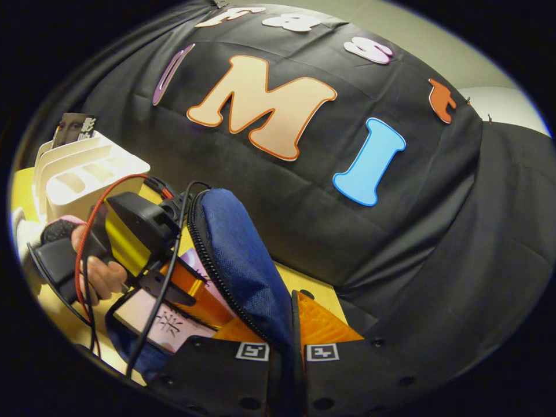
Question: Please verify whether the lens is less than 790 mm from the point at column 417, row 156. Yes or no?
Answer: Yes.

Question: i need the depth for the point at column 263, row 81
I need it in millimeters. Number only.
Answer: 400

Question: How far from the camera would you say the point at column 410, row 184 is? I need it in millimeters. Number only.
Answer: 482

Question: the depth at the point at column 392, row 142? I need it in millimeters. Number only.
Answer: 451

